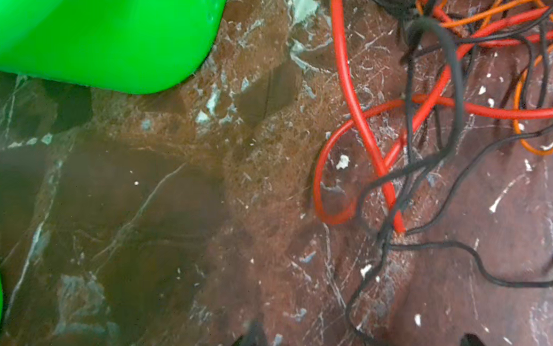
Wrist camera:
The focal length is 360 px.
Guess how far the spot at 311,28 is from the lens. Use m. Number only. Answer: 0.167
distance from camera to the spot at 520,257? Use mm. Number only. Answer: 117
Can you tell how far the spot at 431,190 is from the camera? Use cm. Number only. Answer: 13.4
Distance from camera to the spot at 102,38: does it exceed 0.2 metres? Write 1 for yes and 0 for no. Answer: 0
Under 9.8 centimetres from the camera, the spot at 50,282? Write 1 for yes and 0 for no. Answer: 0
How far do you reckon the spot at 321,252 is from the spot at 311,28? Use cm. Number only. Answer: 9.6
